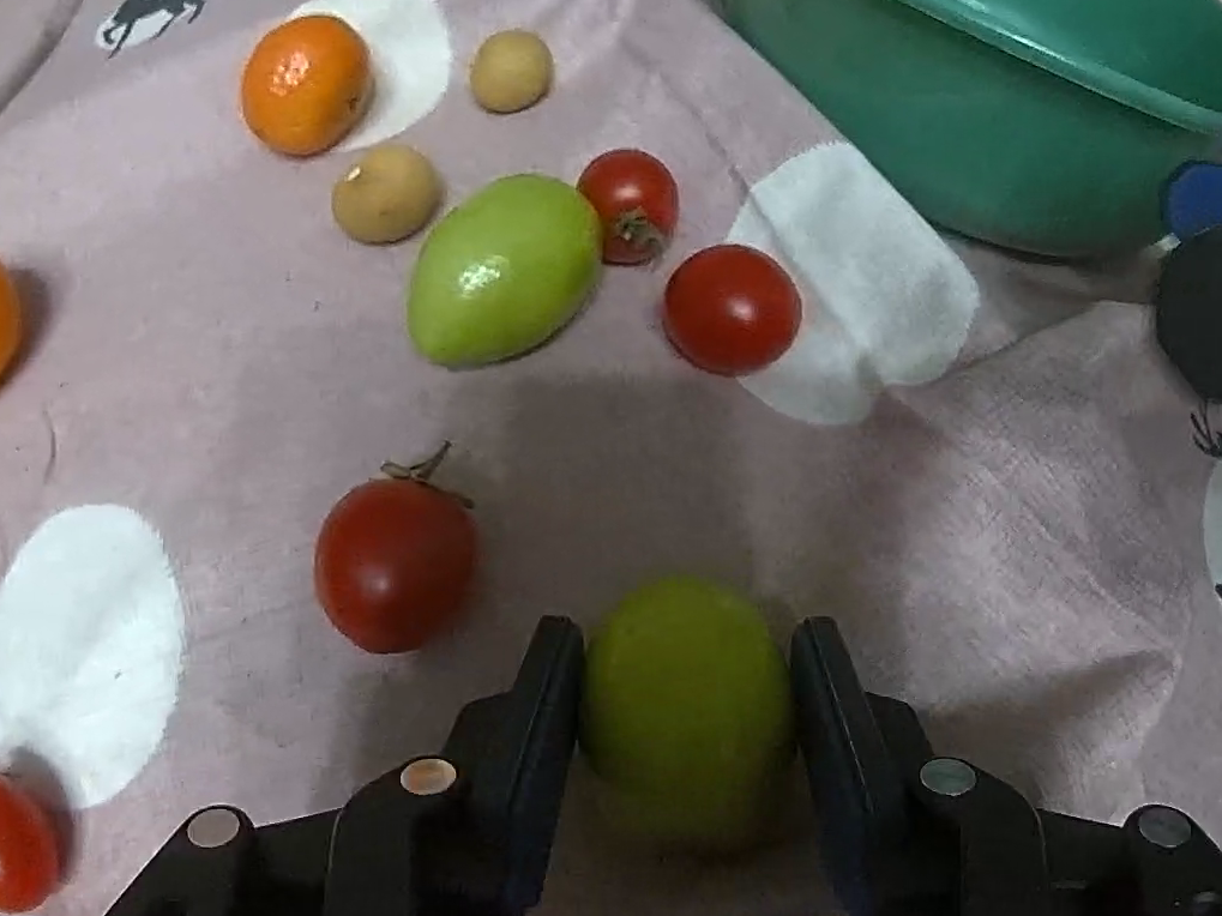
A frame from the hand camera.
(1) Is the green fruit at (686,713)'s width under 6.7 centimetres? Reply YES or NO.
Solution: YES
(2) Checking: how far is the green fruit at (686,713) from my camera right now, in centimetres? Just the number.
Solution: 9.8
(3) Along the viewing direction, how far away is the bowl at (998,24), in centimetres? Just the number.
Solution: 13.0
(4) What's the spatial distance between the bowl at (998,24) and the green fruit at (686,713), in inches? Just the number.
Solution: 5.8
